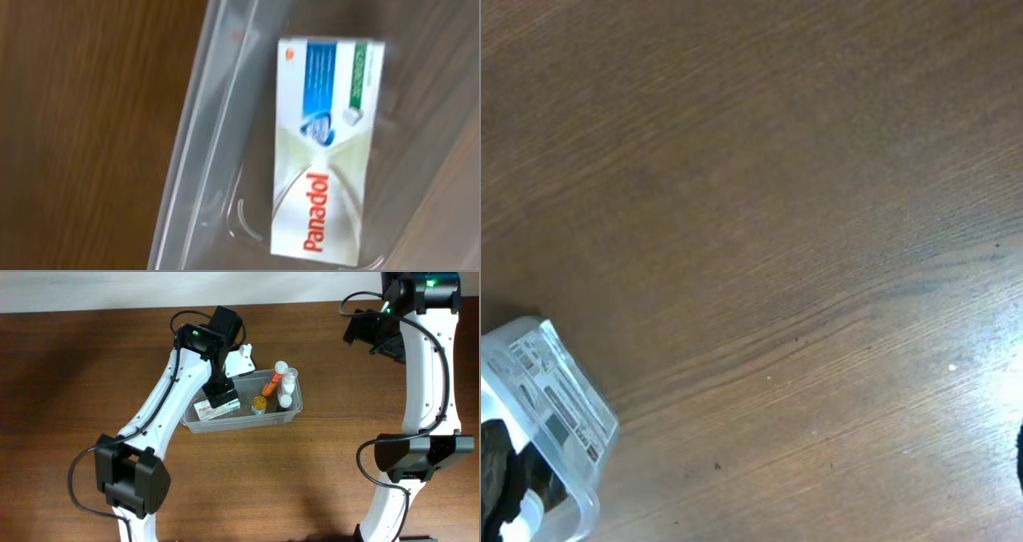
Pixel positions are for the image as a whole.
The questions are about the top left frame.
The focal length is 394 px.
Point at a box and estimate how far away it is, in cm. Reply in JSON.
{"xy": [323, 149], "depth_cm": 21.0}
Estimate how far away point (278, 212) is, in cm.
22.6
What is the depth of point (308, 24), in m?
0.22
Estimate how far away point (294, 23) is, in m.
0.22
